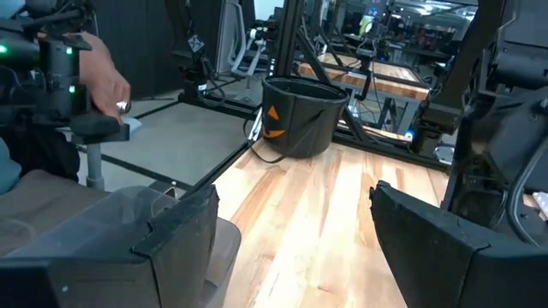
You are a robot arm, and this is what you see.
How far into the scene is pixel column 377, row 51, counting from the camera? The z-distance from the camera to pixel column 377, row 51 is 1473 mm.
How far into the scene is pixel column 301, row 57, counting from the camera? The z-distance from the camera to pixel column 301, row 57 is 629 mm.
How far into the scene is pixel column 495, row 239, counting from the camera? The z-distance from the camera to pixel column 495, row 239 is 64 mm.
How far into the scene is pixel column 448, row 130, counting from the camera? The z-distance from the camera to pixel column 448, row 130 is 590 mm.
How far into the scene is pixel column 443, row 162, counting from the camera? The z-distance from the camera to pixel column 443, row 162 is 618 mm.
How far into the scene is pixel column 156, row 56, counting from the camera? The z-distance from the camera to pixel column 156, row 56 is 2882 mm.
